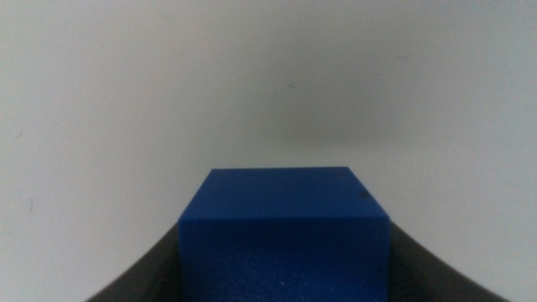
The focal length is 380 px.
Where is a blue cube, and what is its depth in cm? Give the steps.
Position in the image: (284, 226)
Endpoints: (179, 234), (388, 234)
Size in the image = 388 − 179 = 209 px
Real size ≈ 5.5 cm
Distance = focal length × real size ÷ size in the image = 380 × 5.5 ÷ 209 = 10.0 cm
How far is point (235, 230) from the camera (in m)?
0.098
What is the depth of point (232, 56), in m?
0.189
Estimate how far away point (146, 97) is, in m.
0.193
